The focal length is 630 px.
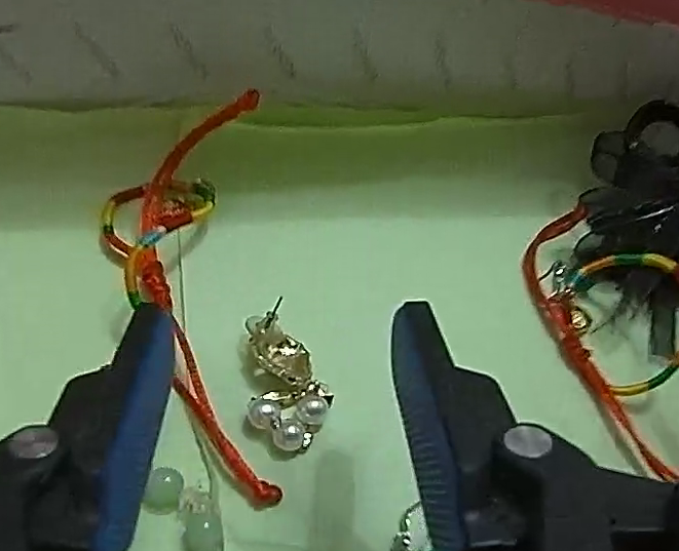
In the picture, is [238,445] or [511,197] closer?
[238,445]

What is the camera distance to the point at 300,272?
16.5 centimetres

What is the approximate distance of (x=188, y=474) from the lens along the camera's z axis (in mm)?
125

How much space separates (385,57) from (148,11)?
7.4cm

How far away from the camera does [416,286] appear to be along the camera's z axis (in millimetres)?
169

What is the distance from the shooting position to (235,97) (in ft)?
0.62

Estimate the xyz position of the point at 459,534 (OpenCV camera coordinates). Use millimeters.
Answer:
(16, 33, 76)

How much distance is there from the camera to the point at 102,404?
0.293 ft

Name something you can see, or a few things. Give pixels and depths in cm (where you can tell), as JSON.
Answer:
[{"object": "multicoloured cord bracelet", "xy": [647, 325]}, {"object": "open box", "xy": [318, 7], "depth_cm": 16.8}, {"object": "red cord bracelet", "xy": [155, 282]}]

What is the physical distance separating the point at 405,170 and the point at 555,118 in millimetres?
73

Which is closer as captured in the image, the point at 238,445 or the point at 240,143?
the point at 238,445

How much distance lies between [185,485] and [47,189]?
0.303 feet

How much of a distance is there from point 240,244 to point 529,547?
0.381ft

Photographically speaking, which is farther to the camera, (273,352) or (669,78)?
(669,78)

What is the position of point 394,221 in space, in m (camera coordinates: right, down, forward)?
(0.016, -0.015, 0.182)

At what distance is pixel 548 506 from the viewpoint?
0.07m

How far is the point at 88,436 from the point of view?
0.272 ft

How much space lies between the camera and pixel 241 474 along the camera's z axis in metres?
0.12
